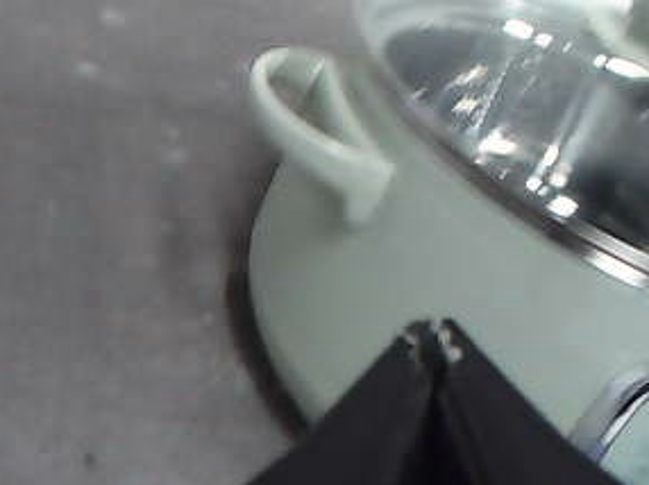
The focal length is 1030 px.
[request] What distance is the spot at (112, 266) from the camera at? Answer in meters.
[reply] approx. 0.442 meters
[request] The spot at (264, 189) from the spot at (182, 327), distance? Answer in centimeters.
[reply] approx. 12.3 centimeters
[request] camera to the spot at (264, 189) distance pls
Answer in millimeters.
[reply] approx. 530 millimeters
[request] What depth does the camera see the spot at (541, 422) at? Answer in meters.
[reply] approx. 0.103 meters
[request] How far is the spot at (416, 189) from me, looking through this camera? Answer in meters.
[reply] approx. 0.323 meters
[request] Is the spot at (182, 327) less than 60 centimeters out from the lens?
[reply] yes
